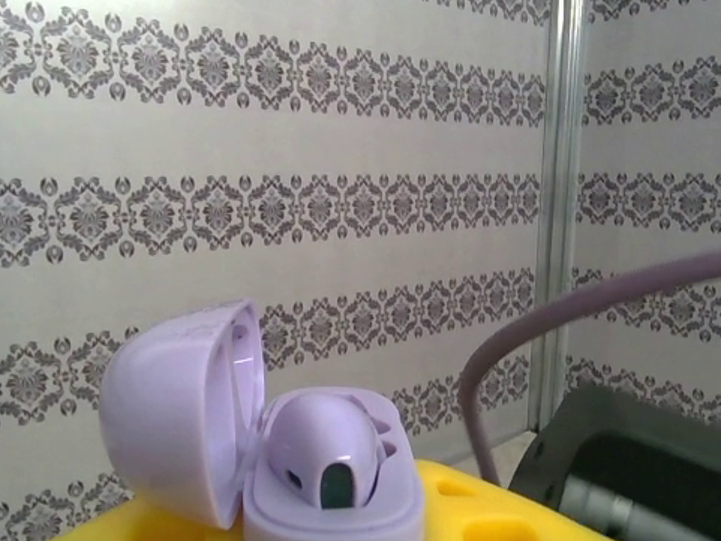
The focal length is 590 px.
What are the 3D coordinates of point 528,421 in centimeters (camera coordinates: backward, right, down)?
(-92.3, 25.9, 23.5)

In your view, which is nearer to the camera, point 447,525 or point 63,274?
point 447,525

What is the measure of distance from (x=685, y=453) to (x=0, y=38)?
50.7 centimetres

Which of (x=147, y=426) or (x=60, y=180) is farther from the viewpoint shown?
(x=60, y=180)

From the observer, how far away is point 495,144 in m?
0.797

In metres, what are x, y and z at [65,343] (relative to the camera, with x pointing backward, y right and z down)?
(-0.490, -0.253, 0.063)

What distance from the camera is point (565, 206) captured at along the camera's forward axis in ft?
2.815

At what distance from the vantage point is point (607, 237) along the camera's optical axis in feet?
2.710

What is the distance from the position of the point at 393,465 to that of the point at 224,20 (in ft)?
1.811

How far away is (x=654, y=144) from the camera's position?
0.765m

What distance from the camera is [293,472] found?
0.222 feet

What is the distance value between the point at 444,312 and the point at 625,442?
0.626 m

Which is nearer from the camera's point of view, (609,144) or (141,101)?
(141,101)

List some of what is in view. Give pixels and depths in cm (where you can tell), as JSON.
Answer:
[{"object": "purple cable", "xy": [583, 301]}, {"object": "patterned wall", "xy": [159, 93], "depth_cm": 51.5}]

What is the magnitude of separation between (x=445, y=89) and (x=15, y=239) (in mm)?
507

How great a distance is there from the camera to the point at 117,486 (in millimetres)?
532

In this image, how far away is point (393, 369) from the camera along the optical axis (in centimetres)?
73.4

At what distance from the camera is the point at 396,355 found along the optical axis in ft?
2.412
